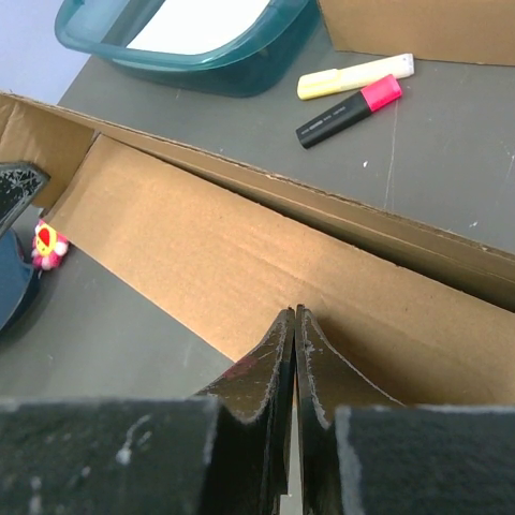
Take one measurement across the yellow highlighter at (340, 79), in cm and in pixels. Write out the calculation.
True size: about 11.5 cm
Edge pixels: (297, 89), (413, 64)
Size in the image = sqrt((413 - 297)^2 + (89 - 64)^2) = 119 px
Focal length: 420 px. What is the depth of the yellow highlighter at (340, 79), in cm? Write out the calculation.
Distance = focal length * true size / size in the image = 420 * 11.5 / 119 = 40.6 cm
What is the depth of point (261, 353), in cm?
10.2
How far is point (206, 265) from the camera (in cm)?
17.7
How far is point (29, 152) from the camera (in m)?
0.216
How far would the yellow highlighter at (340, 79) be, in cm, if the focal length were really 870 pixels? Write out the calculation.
Distance = focal length * true size / size in the image = 870 * 11.5 / 119 = 84.1 cm
